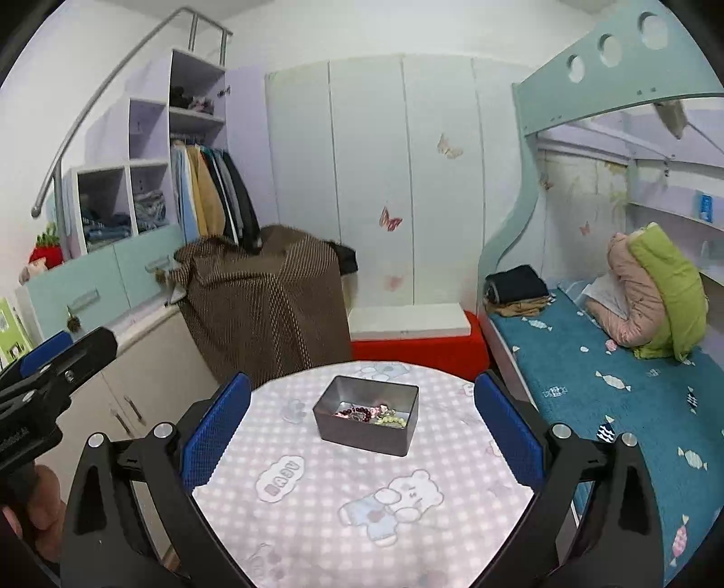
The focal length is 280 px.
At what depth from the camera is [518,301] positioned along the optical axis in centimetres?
122.2

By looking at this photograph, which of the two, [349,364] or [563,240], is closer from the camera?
[349,364]

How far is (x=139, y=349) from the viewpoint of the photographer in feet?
2.21

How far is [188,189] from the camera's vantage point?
0.94 meters

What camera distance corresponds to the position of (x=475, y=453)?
1.109ft

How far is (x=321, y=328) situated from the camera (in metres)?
1.04

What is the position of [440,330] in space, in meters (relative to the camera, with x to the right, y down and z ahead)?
(0.379, 0.172, 1.303)

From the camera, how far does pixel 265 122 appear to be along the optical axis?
49.08 inches

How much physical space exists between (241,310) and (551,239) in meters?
1.61

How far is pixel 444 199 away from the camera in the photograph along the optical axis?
1.37m

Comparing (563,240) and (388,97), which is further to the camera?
(563,240)

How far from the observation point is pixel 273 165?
4.555ft

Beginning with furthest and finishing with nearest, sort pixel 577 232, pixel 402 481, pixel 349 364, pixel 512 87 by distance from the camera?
pixel 577 232 → pixel 512 87 → pixel 349 364 → pixel 402 481

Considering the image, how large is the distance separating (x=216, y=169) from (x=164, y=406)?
1.07 meters

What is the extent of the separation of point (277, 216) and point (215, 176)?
42.9 centimetres

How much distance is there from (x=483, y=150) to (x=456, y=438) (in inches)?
54.86

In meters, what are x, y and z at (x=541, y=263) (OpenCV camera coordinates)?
(1.054, -0.186, 1.391)

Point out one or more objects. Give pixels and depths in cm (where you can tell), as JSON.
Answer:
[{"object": "round checked table", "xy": [344, 498], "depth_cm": 29.9}, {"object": "dark red bead bracelet", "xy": [354, 413]}, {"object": "pale green bead bracelet", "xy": [392, 421]}]
